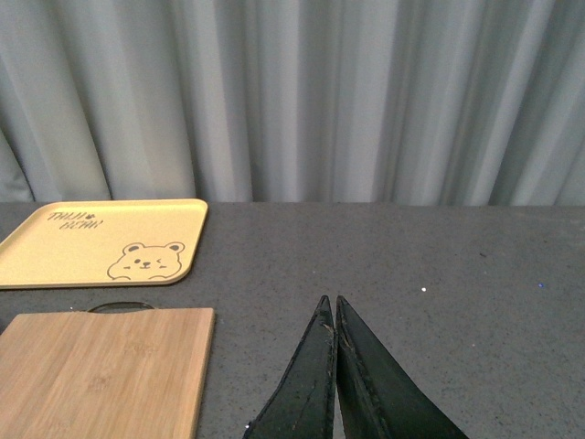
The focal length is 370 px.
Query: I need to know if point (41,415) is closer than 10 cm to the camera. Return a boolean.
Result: False
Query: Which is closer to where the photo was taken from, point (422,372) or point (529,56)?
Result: point (422,372)
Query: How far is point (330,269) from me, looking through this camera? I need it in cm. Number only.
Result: 52.8
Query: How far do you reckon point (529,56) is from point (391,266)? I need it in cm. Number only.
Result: 39.0
